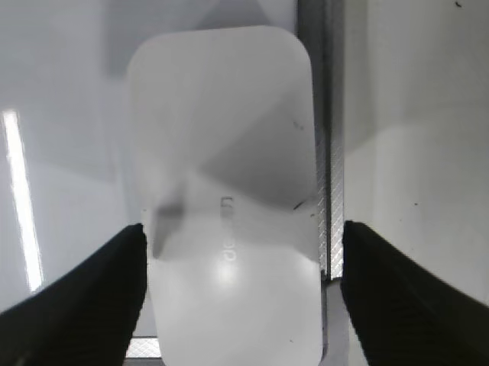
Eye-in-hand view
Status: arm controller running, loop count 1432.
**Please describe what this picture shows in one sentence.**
A pale, flat object with rounded corners lies on a smooth light surface between two dark gripper fingers.

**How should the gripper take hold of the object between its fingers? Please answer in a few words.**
Gently, by its two long sides.

**wrist cam: the spot located at column 230, row 191 above or below the jaws' center line, how far
(in cm) Positive means up.**
+1.5

**How far forward until the jaws are level with the spot located at column 230, row 191 in cm?**
1.0

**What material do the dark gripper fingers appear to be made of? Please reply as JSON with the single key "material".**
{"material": "rubber or plastic"}

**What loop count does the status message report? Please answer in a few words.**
A loop count of 1432.

